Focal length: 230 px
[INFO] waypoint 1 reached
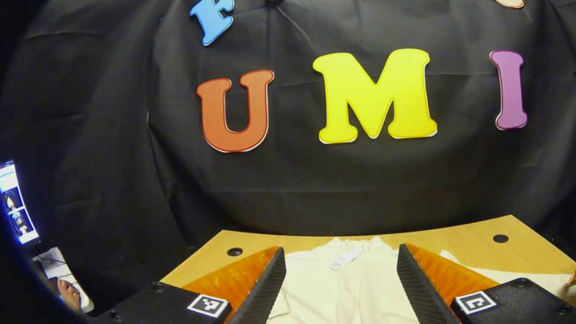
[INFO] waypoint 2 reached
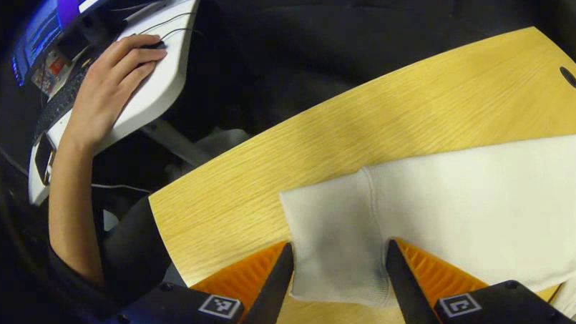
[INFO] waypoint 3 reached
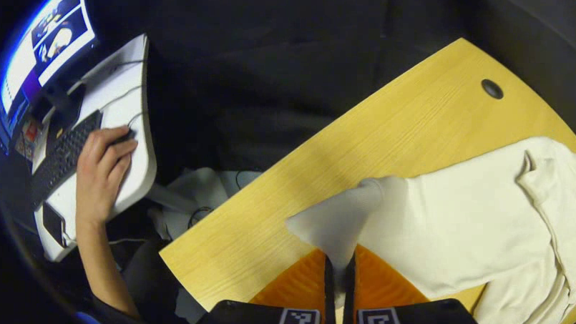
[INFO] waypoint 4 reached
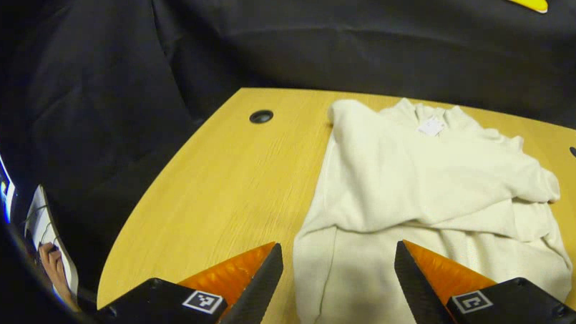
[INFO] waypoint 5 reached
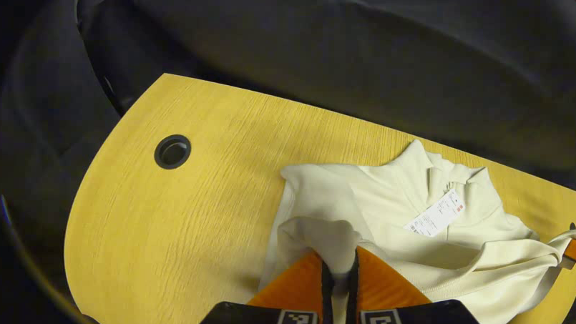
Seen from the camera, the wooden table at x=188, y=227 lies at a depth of 26.0 centimetres.
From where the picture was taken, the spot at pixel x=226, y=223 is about 26.4 centimetres away.
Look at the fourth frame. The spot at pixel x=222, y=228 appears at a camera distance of 33.5 centimetres.
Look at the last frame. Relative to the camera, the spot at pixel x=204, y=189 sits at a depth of 28.4 centimetres.
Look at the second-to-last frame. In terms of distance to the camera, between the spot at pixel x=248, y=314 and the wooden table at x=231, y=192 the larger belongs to the wooden table at x=231, y=192.
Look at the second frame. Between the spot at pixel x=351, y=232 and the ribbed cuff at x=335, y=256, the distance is 2.2 centimetres.
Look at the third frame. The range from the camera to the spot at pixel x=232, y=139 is 101.7 centimetres.
